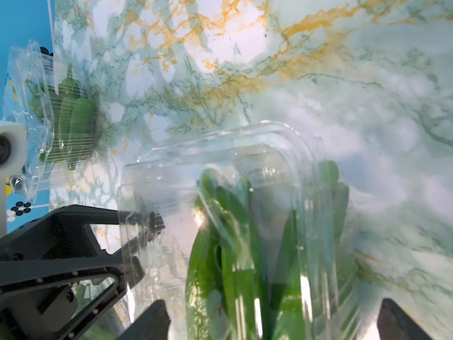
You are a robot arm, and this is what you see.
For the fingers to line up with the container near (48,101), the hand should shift 0.269 m to the left.
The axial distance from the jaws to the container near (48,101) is 0.252 m.
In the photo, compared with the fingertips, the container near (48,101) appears higher.
